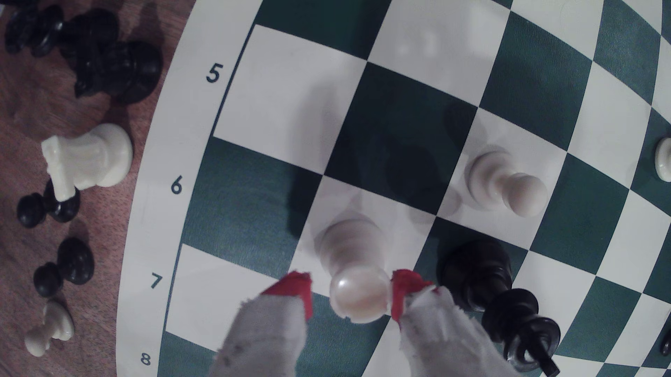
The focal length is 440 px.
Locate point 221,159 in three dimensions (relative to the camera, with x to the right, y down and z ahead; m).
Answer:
(-0.040, -0.012, 0.127)

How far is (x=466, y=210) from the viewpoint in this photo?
0.437 ft

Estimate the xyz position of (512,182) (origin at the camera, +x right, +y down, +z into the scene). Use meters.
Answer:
(0.043, -0.004, 0.108)

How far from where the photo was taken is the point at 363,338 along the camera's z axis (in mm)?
141

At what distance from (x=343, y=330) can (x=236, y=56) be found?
95 mm

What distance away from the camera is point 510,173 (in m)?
0.120

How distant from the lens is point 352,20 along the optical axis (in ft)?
0.394

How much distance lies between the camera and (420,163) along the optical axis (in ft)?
0.425

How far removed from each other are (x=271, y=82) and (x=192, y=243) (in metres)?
0.057

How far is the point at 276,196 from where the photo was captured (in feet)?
0.426

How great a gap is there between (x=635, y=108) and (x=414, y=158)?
94 mm

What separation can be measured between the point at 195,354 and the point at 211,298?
2.7cm

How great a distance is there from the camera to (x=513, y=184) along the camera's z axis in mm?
107

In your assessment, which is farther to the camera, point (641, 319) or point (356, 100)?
point (641, 319)

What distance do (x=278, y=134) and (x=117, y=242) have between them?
71mm

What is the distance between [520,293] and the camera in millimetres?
102

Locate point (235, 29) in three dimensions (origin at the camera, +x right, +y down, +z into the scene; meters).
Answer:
(-0.036, -0.052, 0.119)

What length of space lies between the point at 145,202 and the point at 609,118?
0.166m

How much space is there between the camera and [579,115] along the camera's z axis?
12.9 centimetres

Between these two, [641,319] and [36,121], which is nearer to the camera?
[36,121]
